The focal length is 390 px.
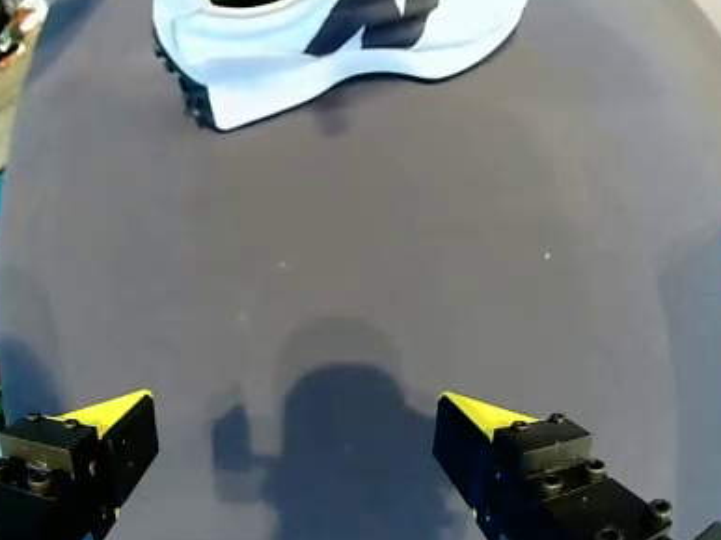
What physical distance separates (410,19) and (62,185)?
28.5 cm

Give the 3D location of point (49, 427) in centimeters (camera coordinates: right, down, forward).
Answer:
(-6.5, 3.6, 6.0)

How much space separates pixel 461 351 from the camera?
0.22 metres

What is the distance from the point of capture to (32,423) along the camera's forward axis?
0.193ft

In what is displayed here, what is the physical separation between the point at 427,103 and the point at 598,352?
0.673 ft

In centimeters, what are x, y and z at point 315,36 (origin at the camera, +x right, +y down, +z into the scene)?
(-2.3, -14.5, 21.2)

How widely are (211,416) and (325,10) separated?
9.99 inches

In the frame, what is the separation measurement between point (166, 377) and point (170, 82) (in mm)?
220

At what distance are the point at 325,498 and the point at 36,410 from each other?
0.21 meters

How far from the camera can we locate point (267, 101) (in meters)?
0.24

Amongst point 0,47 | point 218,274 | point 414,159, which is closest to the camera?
point 218,274

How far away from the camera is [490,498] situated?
7.9cm

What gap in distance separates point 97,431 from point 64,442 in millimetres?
12

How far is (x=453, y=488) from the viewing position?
0.20 metres

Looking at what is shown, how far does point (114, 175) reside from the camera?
23.5cm

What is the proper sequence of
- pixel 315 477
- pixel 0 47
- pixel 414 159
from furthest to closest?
pixel 0 47 > pixel 414 159 > pixel 315 477

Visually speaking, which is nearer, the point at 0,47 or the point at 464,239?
the point at 464,239

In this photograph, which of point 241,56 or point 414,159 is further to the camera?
point 414,159

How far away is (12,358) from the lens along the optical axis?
0.20 meters

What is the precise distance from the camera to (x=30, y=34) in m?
1.22

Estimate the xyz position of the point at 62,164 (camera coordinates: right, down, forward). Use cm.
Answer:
(-23.3, -8.4, 23.6)

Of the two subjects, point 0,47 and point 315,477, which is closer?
point 315,477

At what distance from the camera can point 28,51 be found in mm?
1187
